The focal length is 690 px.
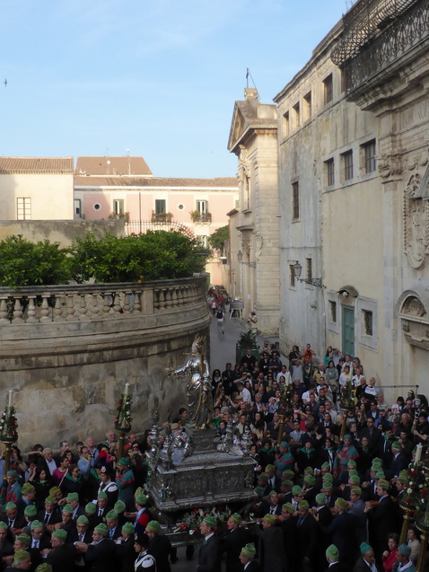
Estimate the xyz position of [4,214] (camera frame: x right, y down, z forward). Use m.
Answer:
(-13.20, -4.52, 43.92)

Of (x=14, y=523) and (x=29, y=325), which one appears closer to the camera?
(x=14, y=523)

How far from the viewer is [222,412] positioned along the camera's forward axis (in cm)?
1360

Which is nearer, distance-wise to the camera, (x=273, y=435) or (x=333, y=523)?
(x=333, y=523)

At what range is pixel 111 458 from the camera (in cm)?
1105

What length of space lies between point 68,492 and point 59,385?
377cm

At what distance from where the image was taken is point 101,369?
14134 mm

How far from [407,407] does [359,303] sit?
6.39 meters

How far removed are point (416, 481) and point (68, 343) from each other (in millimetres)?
7574

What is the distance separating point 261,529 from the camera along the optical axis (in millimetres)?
8269

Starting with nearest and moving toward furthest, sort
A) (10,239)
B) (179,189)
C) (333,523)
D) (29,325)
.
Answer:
(333,523)
(29,325)
(10,239)
(179,189)

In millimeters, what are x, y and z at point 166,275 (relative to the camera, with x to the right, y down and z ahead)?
(-1196, -271, 17390)

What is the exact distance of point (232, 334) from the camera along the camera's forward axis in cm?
3707

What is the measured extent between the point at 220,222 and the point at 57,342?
48758 millimetres

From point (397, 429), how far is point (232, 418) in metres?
3.05

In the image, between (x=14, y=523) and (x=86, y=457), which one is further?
(x=86, y=457)

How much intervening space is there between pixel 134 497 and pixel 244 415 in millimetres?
4727

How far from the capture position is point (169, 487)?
347 inches

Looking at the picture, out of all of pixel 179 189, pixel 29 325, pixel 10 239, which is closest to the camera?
pixel 29 325

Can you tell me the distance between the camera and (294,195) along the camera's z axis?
27900 millimetres

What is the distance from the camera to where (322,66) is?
22.7 metres

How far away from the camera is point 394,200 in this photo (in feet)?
52.8

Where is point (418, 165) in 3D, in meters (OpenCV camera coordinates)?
(4.32, -2.54, 14.49)
